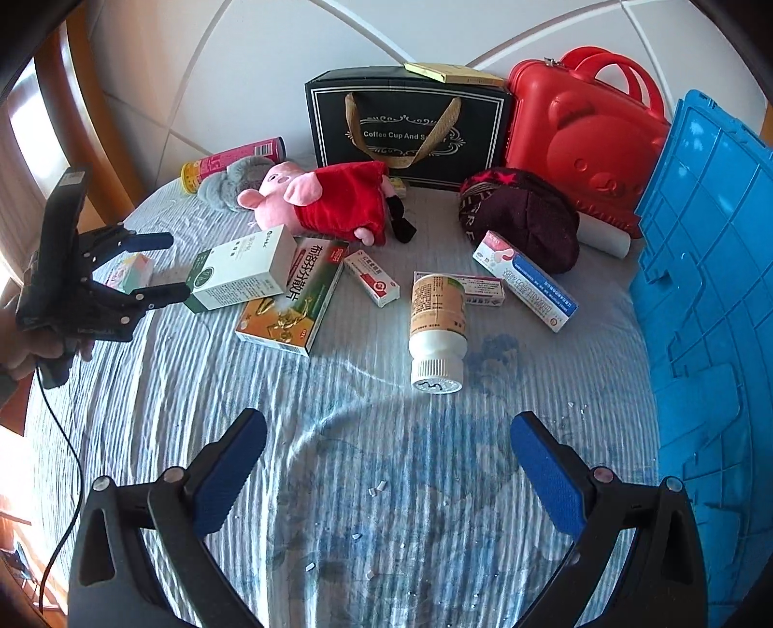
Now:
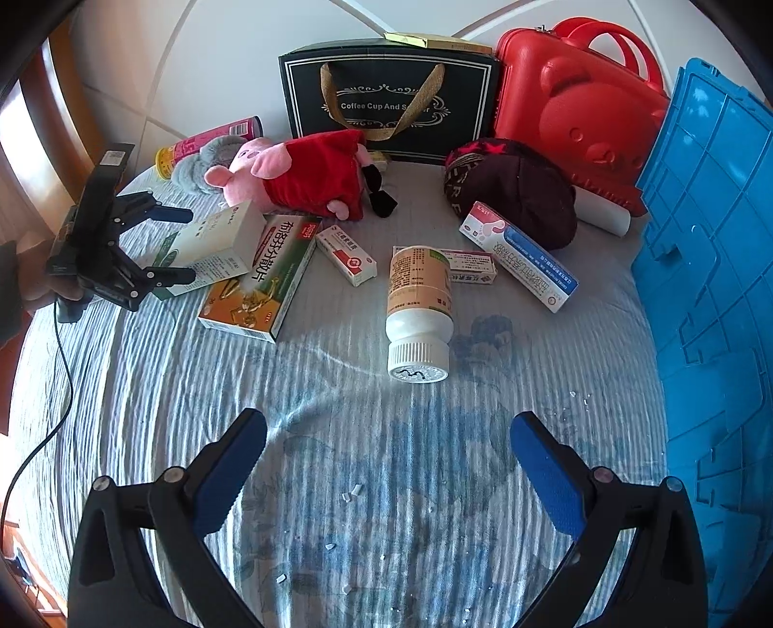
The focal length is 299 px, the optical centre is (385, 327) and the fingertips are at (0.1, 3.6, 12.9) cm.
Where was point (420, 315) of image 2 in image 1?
[440, 336]
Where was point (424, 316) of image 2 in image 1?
[443, 337]
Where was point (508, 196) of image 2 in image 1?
[517, 225]
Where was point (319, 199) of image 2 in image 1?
[347, 226]
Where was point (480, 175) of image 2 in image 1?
[492, 206]
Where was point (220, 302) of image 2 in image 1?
[256, 318]
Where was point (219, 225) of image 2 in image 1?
[254, 248]
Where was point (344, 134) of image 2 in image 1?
[370, 166]
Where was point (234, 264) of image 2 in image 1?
[269, 285]
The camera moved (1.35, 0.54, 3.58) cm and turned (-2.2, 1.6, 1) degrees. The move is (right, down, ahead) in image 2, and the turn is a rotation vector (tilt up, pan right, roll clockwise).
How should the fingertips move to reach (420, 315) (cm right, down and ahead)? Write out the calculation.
Match in image 1: (440, 336)
Lens distortion: small
Corrected for the turn = (440, 336) rotated by (2.2, -1.6, -1) degrees = (431, 324)
Disparity in x = 431 − 420 = 11 px
Pixels from centre = 431 − 385 = 46 px
Depth = (focal length × move right − pixels from centre × move ahead) ÷ disparity = (299 × 1.35 − 46 × 3.58) ÷ 11 = (403.65 − 164.68) ÷ 11 = 238.97 ÷ 11 = 21.7 cm
Right of the camera = (x − centre x) × depth ÷ focal length = (420 − 385) × 21.7 ÷ 299 = 2.5 cm
Down from the camera = (y − centre y) × depth ÷ focal length = (315 − 327) × 21.7 ÷ 299 = -0.9 cm
From the fingertips = (right, down, depth) − fingertips = (2.5, -0.9, 21.7) − (0.1, 3.6, 12.9) = (2.4, -4.5, 8.8) cm
Would the fingertips close on that exact spot? no
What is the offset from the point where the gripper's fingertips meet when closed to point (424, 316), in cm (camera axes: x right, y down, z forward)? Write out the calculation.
Match in image 1: (443, 337)
Lens distortion: too large to triangulate
Depth ≈ 20.9 cm
Right of the camera = (x − centre x) × depth ÷ focal length = (424 − 385) × 20.9 ÷ 299 = 2.7 cm
Down from the camera = (y − centre y) × depth ÷ focal length = (316 − 327) × 20.9 ÷ 299 = -0.8 cm
From the fingertips = (right, down, depth) − fingertips = (2.7, -0.8, 20.9) − (0.1, 3.6, 12.9) = (2.6, -4.4, 8.0) cm
Would the fingertips close on that exact spot? no
